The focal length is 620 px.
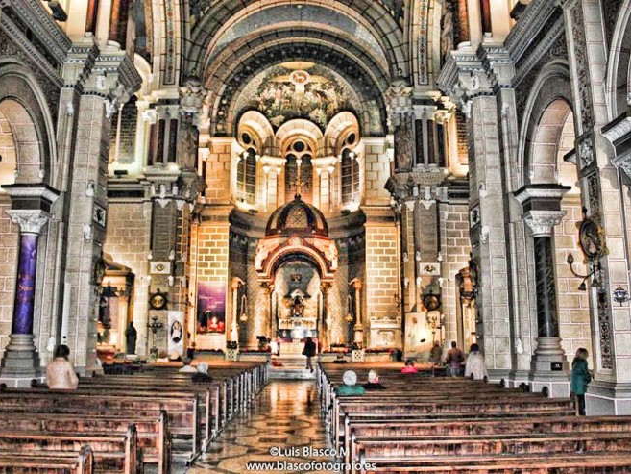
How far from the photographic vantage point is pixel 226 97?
28.9 metres

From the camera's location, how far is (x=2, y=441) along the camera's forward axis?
17.5ft

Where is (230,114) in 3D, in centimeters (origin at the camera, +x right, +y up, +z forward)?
(-398, 568, 2905)

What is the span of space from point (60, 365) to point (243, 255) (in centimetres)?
2086

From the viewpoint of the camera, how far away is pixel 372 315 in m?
26.8

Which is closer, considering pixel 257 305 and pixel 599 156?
pixel 599 156

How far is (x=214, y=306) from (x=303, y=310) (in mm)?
6103

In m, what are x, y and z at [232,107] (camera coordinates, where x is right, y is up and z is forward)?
(-3.85, 6.05, 29.08)

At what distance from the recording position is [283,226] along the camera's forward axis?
26882 mm

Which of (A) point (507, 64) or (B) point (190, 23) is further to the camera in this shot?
(B) point (190, 23)

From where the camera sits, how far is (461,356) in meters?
16.0

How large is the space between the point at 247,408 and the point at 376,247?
1497 cm

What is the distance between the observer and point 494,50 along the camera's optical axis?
13.1 m

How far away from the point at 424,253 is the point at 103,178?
11.8 metres

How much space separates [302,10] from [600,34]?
2075cm

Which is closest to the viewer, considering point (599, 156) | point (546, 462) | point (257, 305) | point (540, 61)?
point (546, 462)

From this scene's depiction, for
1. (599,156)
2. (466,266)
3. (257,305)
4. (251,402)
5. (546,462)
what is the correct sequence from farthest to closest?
(257,305)
(466,266)
(251,402)
(599,156)
(546,462)

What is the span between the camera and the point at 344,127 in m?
32.8

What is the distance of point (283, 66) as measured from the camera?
31.7 meters

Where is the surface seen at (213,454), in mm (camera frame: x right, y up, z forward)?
(-1387, -2957, 8490)

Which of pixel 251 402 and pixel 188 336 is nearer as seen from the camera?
pixel 251 402

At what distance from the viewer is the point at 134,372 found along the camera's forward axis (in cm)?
1689

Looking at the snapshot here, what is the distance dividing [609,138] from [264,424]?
7.31 meters
